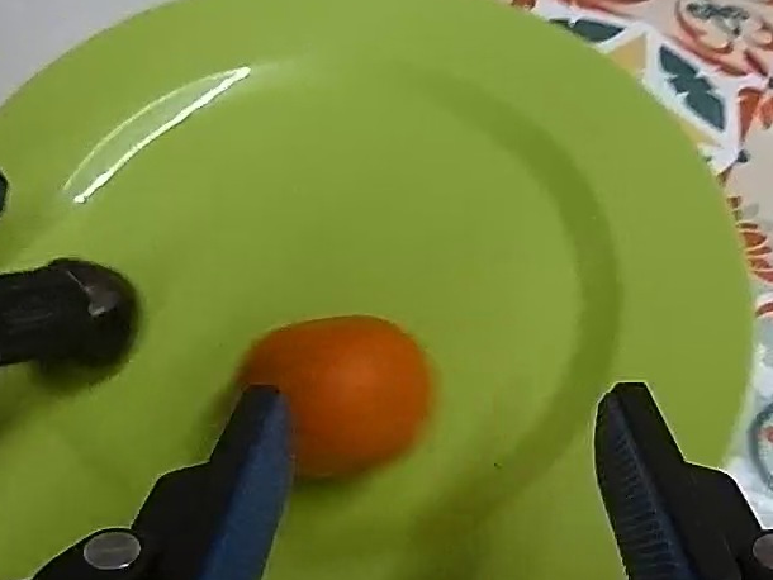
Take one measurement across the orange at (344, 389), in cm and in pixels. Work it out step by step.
Physical size ≈ 3.5 cm
Edge pixels: (300, 323), (392, 461)
Size in the image = √((392 − 300)² + (461 − 323)²) = 166 px
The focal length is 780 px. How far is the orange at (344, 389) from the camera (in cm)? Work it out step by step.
Depth = focal length × physical size ÷ size in the image = 780 × 3.5 ÷ 166 = 16.4 cm
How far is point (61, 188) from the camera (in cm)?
20.2
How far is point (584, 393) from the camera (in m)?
0.176
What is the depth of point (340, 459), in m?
0.151
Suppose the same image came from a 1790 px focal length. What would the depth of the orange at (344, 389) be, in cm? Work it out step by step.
Depth = focal length × physical size ÷ size in the image = 1790 × 3.5 ÷ 166 = 37.7 cm
